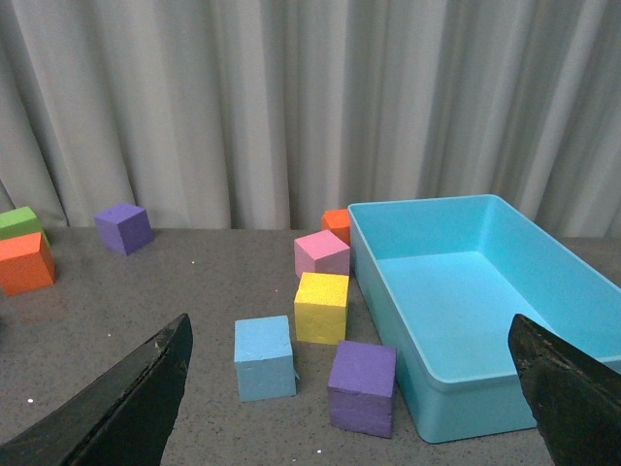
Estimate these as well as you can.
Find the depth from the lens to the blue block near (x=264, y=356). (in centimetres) 37
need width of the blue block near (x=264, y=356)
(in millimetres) 57
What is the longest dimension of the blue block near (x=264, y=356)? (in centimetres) 8
